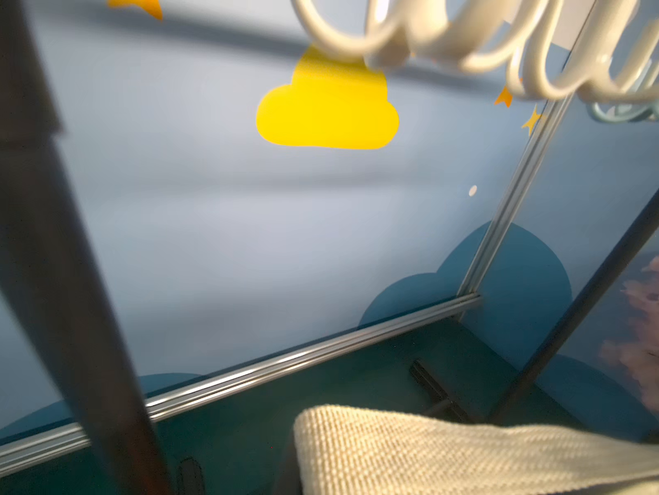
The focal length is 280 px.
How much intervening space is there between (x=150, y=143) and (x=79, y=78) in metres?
0.076

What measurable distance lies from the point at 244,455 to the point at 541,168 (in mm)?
908

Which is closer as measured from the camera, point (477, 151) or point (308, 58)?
point (308, 58)

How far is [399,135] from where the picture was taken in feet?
1.695

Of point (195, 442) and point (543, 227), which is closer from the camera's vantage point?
point (195, 442)

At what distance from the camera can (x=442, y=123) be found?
56.0cm

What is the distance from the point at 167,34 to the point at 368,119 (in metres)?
0.290

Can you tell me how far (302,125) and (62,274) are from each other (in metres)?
0.379

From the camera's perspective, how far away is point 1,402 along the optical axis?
1.101 ft

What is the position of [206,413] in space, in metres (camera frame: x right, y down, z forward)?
(-0.247, 0.311, 0.517)

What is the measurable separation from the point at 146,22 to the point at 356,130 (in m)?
0.292

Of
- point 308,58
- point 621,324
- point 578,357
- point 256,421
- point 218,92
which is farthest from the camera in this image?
point 578,357

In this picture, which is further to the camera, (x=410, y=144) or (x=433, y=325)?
(x=433, y=325)

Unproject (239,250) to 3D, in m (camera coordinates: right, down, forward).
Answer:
(-0.148, 0.006, 0.442)

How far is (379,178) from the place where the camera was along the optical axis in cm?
53.7

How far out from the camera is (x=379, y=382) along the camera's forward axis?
66.2 centimetres

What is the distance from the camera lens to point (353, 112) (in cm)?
44.6

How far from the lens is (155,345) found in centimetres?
43.3

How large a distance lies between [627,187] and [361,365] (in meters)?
0.664

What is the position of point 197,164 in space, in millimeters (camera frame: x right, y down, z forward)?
(-173, -98, 354)

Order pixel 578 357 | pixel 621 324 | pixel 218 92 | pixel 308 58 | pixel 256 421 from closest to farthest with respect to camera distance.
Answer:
pixel 218 92, pixel 308 58, pixel 256 421, pixel 621 324, pixel 578 357

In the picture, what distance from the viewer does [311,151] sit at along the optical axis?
17.19 inches

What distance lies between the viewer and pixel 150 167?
1.068 ft
